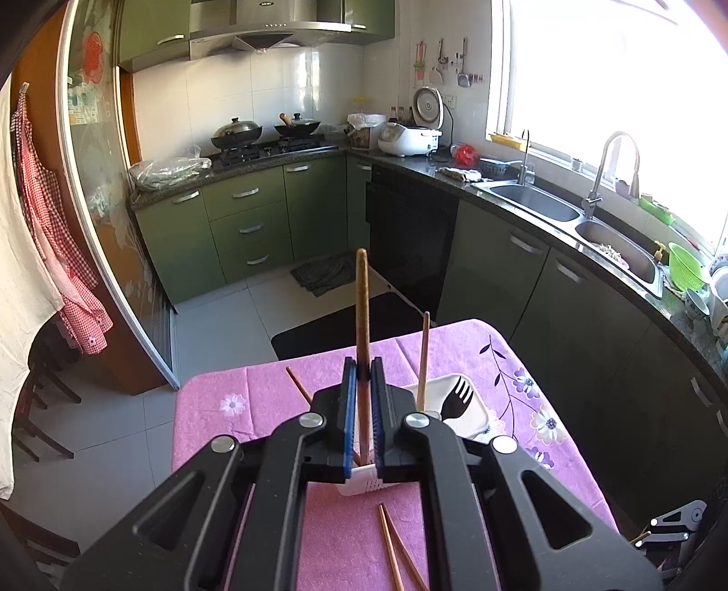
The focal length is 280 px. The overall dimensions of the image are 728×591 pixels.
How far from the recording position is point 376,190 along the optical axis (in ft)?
4.476

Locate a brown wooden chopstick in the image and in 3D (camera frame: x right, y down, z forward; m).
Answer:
(362, 309), at (0.001, 0.005, 0.119)

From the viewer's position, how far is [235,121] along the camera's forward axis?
1283mm

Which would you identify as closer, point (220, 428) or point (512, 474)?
point (512, 474)

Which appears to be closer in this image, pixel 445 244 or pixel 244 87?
pixel 445 244

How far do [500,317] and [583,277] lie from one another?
0.402m

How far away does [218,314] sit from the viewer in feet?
5.080

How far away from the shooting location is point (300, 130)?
1.479 metres

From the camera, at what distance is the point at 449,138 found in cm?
141.2

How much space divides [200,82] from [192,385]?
1.888 meters

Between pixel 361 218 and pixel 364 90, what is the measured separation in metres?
1.150

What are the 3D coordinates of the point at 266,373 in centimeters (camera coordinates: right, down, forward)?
(-15.3, 12.1, 42.4)

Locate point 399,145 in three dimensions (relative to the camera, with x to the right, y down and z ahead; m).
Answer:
(0.194, -0.765, 1.247)

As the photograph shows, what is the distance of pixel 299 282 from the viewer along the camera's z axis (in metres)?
1.789

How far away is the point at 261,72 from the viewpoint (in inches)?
53.45

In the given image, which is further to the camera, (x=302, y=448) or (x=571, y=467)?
(x=571, y=467)

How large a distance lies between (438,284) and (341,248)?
2.985ft

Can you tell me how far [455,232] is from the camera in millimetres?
1041
